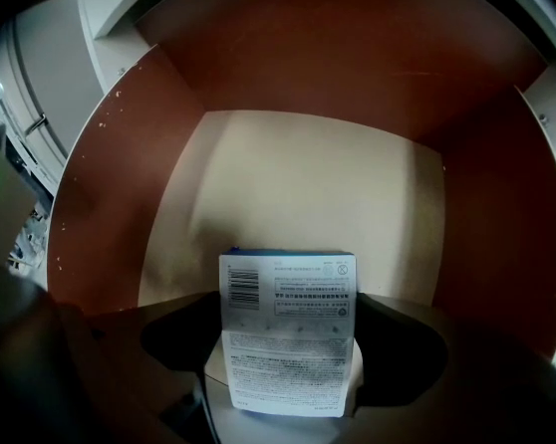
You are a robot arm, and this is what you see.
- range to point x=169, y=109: 11 cm
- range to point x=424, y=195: 10 cm
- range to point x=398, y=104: 8 cm
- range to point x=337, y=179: 12 cm
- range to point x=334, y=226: 11 cm
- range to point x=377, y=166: 12 cm
